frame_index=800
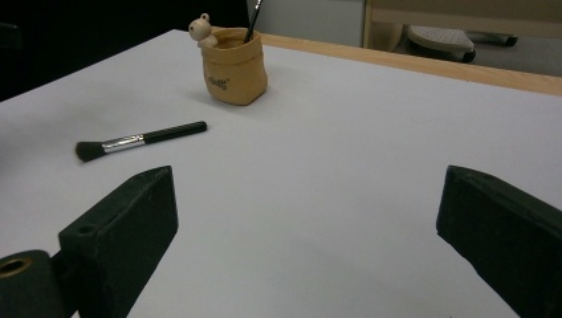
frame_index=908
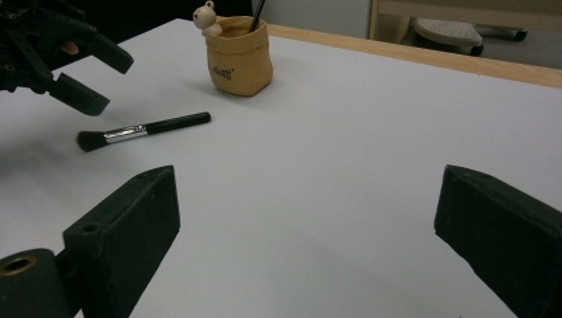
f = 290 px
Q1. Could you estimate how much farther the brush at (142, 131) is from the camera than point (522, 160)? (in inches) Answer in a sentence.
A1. With point (522, 160) set to zero depth, the brush at (142, 131) sits at 3.1 in.

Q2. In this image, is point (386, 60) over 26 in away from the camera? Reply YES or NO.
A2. NO.

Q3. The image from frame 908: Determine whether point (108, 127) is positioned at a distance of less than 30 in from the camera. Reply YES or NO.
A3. YES.

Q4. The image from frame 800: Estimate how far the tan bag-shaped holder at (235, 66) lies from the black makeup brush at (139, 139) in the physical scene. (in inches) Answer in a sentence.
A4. distance from the black makeup brush at (139, 139) to the tan bag-shaped holder at (235, 66) is roughly 5.5 in

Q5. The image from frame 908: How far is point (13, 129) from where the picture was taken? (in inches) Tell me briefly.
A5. The camera depth at point (13, 129) is 14.6 in.

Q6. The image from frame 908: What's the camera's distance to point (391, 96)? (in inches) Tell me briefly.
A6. From the lens, point (391, 96) is about 13.4 in away.

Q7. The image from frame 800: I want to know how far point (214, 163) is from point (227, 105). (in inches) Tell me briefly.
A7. The 3D distance between point (214, 163) and point (227, 105) comes to 4.5 in.

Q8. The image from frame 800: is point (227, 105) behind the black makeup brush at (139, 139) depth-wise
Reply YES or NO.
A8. YES.

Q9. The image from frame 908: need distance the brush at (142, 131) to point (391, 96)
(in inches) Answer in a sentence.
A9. The distance from the brush at (142, 131) to point (391, 96) is 11.5 in.

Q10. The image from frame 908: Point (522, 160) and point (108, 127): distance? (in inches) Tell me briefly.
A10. The distance of point (522, 160) from point (108, 127) is about 17.1 in.

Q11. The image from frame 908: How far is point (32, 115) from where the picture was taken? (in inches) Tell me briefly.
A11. Point (32, 115) lies at roughly 15.4 in from the camera.

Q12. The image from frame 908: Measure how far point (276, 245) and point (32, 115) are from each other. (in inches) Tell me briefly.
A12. From point (276, 245) to point (32, 115) it is 15.8 in.

